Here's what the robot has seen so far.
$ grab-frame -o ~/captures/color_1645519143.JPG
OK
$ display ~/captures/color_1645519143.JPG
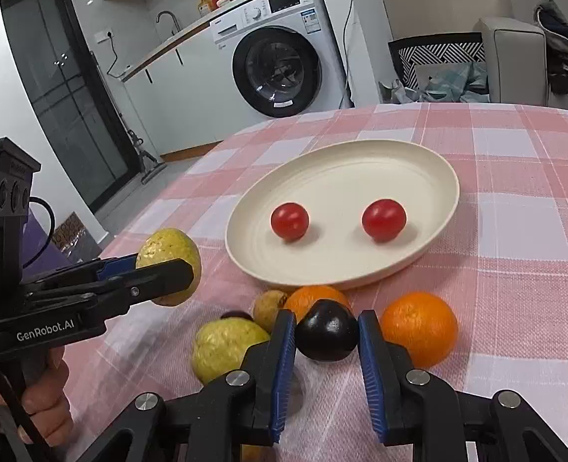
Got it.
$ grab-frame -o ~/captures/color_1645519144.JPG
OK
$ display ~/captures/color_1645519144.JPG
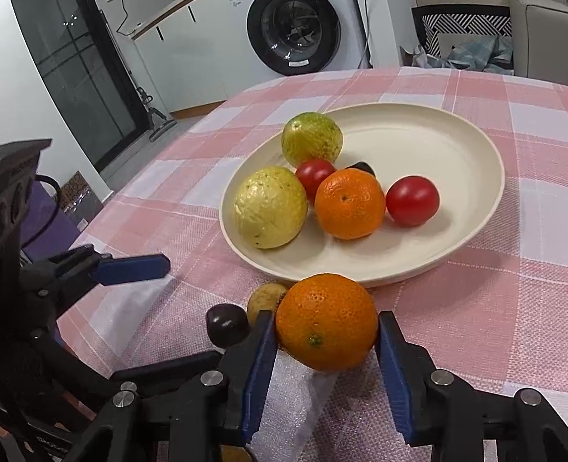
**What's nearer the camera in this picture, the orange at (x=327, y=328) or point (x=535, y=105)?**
orange at (x=327, y=328)

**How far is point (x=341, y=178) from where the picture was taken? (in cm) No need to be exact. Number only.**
17

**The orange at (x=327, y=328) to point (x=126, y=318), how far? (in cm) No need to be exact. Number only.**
18

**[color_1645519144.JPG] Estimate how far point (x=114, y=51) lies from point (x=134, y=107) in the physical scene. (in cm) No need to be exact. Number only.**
52

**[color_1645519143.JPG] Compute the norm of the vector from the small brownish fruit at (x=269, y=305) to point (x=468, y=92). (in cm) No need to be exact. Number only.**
164

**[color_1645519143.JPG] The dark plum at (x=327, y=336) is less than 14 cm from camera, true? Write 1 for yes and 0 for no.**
1

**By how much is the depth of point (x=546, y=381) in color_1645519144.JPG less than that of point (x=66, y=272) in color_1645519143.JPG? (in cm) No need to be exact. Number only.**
9

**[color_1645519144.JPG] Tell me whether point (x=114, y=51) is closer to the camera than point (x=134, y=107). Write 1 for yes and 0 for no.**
1

